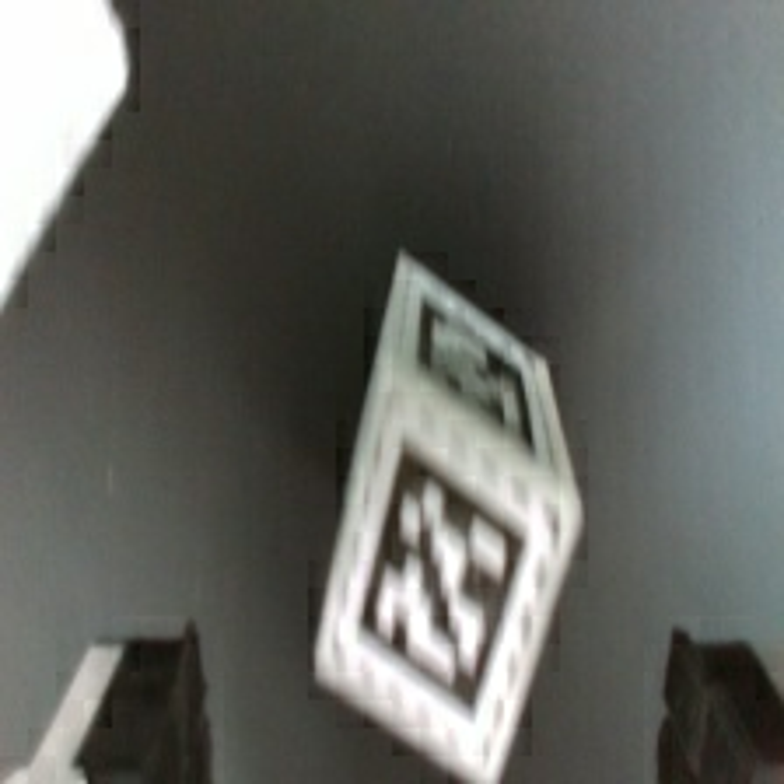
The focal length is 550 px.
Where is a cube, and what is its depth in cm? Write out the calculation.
Location: (460, 523)
Edge pixels: (347, 496), (572, 548)
Size in the image = sqrt((572 - 347)^2 + (548 - 496)^2) = 231 px
Physical size: about 3.3 cm
Distance = focal length * physical size / size in the image = 550 * 3.3 / 231 = 7.9 cm
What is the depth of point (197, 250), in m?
0.107
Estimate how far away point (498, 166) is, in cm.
9.9
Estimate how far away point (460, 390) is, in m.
0.084
